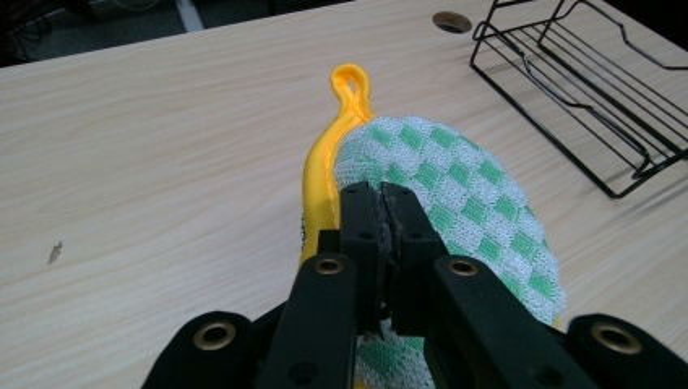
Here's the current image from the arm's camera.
> Of the spot at pixel column 581, row 323 and the spot at pixel column 57, row 106, which has the smaller depth?
spot at pixel column 581, row 323
> What is the depth value of the spot at pixel column 245, row 265 in meters? Just the number.
0.239
> What distance is the spot at pixel column 154, row 355 from the camera at in meters? Just the number.
0.203
> The spot at pixel column 167, row 130 is how far from the camera in meters? Just the number.
0.301
> I'm trying to tell which is farther from the camera, the spot at pixel column 568, row 31 or the spot at pixel column 146, row 312.
spot at pixel column 568, row 31
> If you stretched a string from the spot at pixel column 146, row 312 straight to the spot at pixel column 245, row 265, how long would it be in meters? Just the number.
0.065
